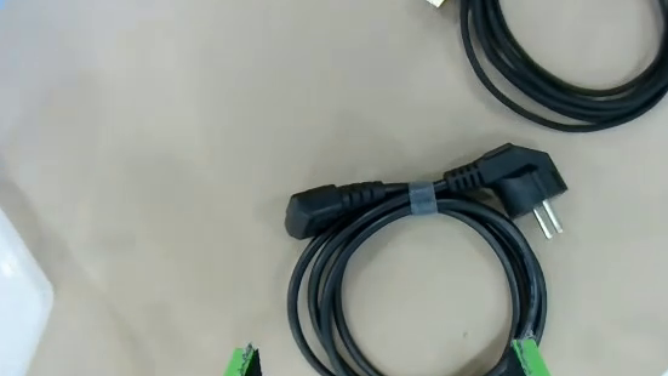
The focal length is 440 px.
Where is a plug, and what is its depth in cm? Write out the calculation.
Pixel: (521, 175)
Edges: (503, 204), (529, 149)
Span in pixels = √((529 - 503)² + (204 - 149)²) = 61 px
Real span ≈ 3.3 cm
Distance from the camera = focal length × real span / span in pixels = 440 × 3.3 / 61 = 23.8 cm
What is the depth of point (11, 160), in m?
0.26
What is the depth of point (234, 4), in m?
0.23
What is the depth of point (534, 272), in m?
0.24
